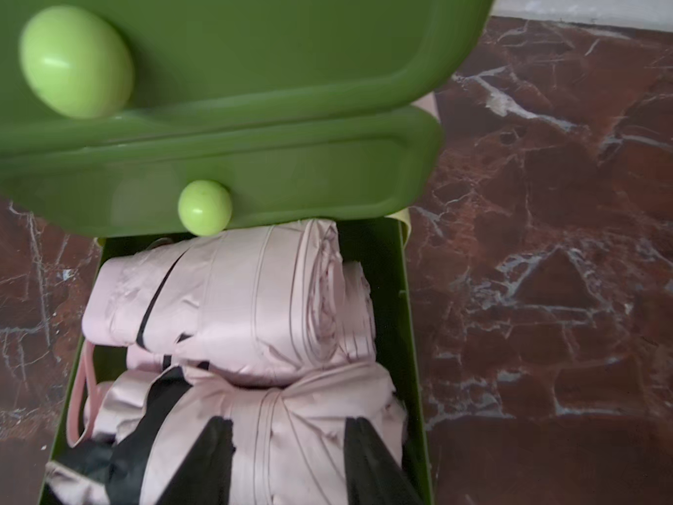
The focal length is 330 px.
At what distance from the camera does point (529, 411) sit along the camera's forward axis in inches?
8.45

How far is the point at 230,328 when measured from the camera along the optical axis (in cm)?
14.3

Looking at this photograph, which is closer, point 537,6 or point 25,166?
point 25,166

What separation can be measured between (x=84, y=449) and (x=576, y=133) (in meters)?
0.379

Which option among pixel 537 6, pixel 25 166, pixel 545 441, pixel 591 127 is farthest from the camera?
pixel 537 6

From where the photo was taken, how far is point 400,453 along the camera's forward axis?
154 mm

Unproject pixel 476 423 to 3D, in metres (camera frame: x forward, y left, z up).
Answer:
(0.212, -0.079, -0.093)

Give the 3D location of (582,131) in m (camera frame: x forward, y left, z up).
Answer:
(0.285, -0.185, 0.088)

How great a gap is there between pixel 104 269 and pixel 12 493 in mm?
159

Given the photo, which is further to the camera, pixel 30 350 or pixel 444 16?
pixel 30 350

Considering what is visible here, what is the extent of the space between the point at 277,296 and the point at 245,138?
6.2 centimetres

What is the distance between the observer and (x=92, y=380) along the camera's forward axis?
17.9cm

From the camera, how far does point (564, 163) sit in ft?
0.901

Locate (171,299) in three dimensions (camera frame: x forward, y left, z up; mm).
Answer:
(158, 84, -22)

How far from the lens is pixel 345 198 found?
158 millimetres

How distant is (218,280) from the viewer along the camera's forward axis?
152mm

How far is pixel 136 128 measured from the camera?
3.88 inches

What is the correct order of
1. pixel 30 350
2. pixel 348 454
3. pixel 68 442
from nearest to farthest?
pixel 348 454 < pixel 68 442 < pixel 30 350

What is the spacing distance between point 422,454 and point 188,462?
124 millimetres

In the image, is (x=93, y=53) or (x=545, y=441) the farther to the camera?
(x=545, y=441)

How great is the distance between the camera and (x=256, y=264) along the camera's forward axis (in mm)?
150

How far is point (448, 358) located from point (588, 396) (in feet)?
0.246

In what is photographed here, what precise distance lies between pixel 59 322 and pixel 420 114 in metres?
0.299
